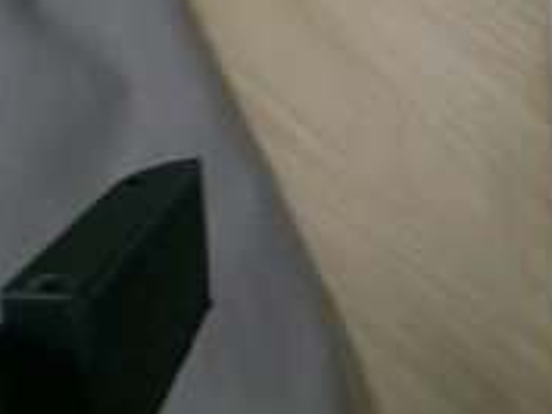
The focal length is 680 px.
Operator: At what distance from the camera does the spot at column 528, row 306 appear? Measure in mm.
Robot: 176
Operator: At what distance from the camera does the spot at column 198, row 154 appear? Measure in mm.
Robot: 203
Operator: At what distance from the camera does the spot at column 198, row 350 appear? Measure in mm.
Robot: 177
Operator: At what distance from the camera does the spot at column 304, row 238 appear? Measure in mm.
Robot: 200
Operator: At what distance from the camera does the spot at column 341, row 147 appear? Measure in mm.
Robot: 208
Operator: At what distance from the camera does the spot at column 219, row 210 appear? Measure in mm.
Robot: 195
